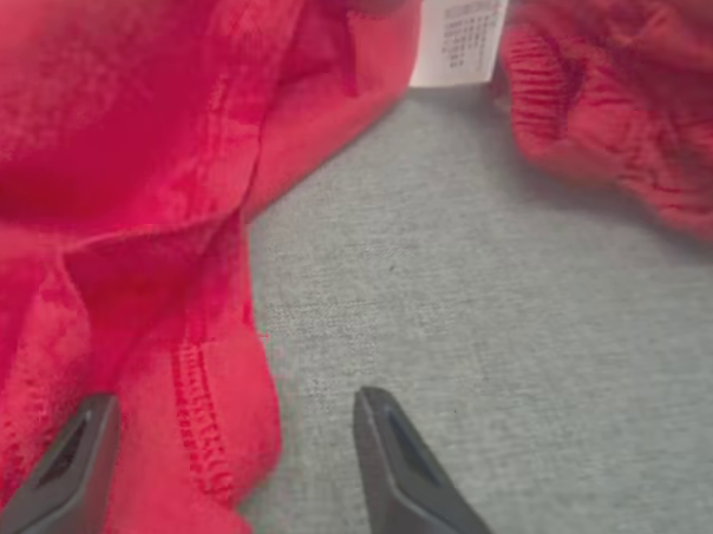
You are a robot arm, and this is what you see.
Please tell me the depth of the red hem at [191, 439] as seen from the camera. Reply in plain English.
The red hem at [191, 439] has a depth from the camera of 10.0 cm.
Depth estimate for pixel [590, 353], please. Reply in plain English.
In this image, the depth of pixel [590, 353] is roughly 13.6 cm.
Tell me the distance between pixel [590, 353] and the red hem at [191, 439]. Reply in plain English.
Measured point to point, pixel [590, 353] and the red hem at [191, 439] are 8.7 cm apart.
whats closer to the camera pixel [87, 258] or pixel [510, 83]
Reply in plain English.
Measured from the camera, the closer of pixel [87, 258] and pixel [510, 83] is pixel [87, 258].
how far is pixel [530, 80] from pixel [87, 258] in real life
Reply in plain English.
The real-world distance between pixel [87, 258] and pixel [530, 80] is approximately 12.2 cm.
Estimate the distance between the camera and pixel [530, 80]. Reply in plain English.
The picture puts pixel [530, 80] at a depth of 17.0 cm.
